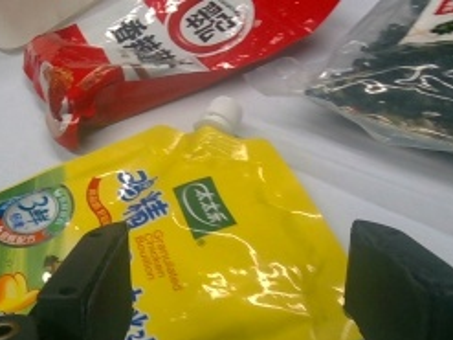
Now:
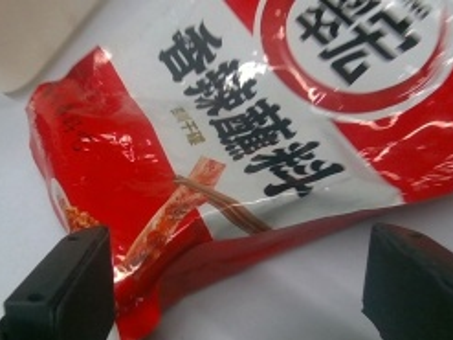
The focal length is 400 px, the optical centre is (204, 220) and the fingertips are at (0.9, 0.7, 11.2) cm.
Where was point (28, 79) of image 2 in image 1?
[25, 43]
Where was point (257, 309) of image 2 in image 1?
[149, 124]
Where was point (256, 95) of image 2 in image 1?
[160, 48]
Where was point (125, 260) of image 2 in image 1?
[80, 83]
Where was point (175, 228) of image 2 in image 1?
[107, 71]
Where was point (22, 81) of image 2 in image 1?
[21, 43]
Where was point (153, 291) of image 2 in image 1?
[91, 105]
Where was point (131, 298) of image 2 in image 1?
[79, 100]
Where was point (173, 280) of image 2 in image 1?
[103, 108]
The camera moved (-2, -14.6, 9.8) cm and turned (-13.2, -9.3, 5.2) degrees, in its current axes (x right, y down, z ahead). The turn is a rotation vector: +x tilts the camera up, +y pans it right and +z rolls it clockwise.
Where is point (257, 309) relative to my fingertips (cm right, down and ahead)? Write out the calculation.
Match in image 1: (149, 124)
Lens distortion: small
Without the rotation = (149, 124) rotated by (13.2, 9.3, -5.2) degrees = (199, 24)
Shift in y = 24 - 309 = -285 px
Pixels from centre = 24 - 220 = -196 px
Depth = (focal length · move down - pixels from centre · move ahead) / shift = (400 · (-14.6) - (-196) · 9.8) / (-285) = (-5840 - (-1920.8)) / (-285) = -3919.2 / (-285) = 13.8 cm
Right of the camera = (x - centre x) · depth / focal length = (257 - 204) · 13.8 / 400 = 1.8 cm
Down from the camera = (y - centre y) · depth / focal length = (309 - 220) · 13.8 / 400 = 3.1 cm
From the fingertips = (right, down, depth) - fingertips = (1.8, 3.1, 13.8) - (0.9, 0.7, 11.2) = (0.9, 2.4, 2.6) cm
If I closed now, would that point be between the fingertips? no
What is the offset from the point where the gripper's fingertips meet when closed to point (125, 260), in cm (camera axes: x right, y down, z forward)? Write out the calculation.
Match in image 1: (80, 83)
Lens distortion: small
Without the rotation = (80, 83) rotated by (13.2, 9.3, -5.2) degrees = (122, -12)
Shift in y = -12 - 260 = -272 px
Pixels from centre = -12 - 220 = -232 px
Depth = (focal length · move down - pixels from centre · move ahead) / shift = (400 · (-14.6) - (-232) · 9.8) / (-272) = (-5840 - (-2273.6)) / (-272) = -3566.4 / (-272) = 13.1 cm
Right of the camera = (x - centre x) · depth / focal length = (125 - 204) · 13.1 / 400 = -2.6 cm
Down from the camera = (y - centre y) · depth / focal length = (260 - 220) · 13.1 / 400 = 1.3 cm
From the fingertips = (right, down, depth) - fingertips = (-2.6, 1.3, 13.1) - (0.9, 0.7, 11.2) = (-3.5, 0.6, 1.9) cm
If I closed now, would that point be between the fingertips? no
